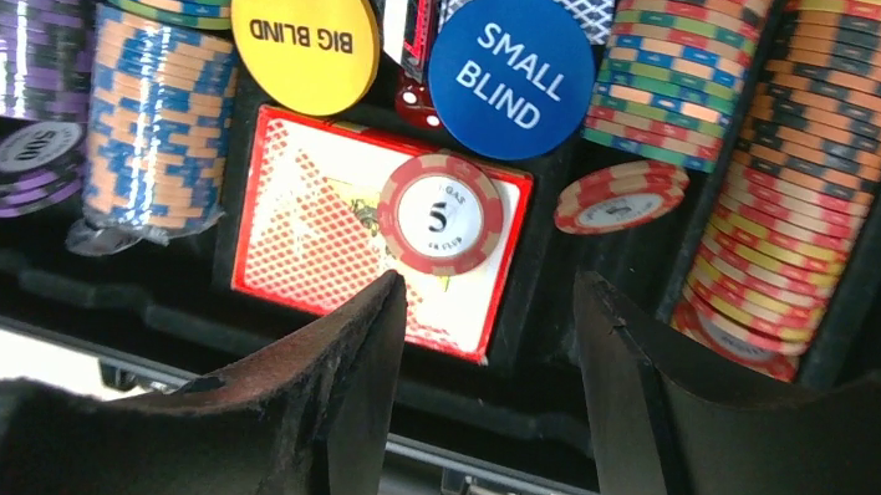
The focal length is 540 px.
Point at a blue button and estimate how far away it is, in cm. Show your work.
Pixel: (512, 60)
Opposite edges: (428, 75), (594, 75)
Size in pixels = 594 - 428 = 166 px
Actual size ≈ 4.8 cm
Distance from the camera = focal length × actual size / size in pixels = 540 × 4.8 / 166 = 15.6 cm
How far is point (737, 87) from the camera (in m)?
0.145
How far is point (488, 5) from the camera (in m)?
0.151
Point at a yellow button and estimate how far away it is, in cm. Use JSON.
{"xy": [302, 15], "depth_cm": 15.3}
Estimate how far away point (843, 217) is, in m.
0.143
